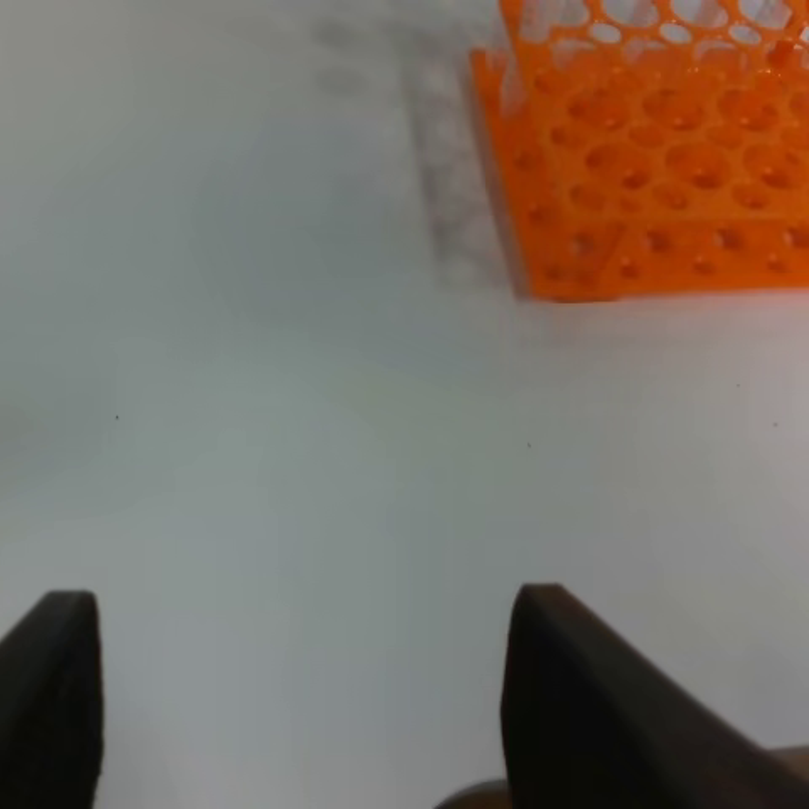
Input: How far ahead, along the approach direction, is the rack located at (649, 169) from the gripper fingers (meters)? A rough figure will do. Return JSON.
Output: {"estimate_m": 0.37}
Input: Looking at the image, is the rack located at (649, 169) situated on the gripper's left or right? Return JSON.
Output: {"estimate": "right"}
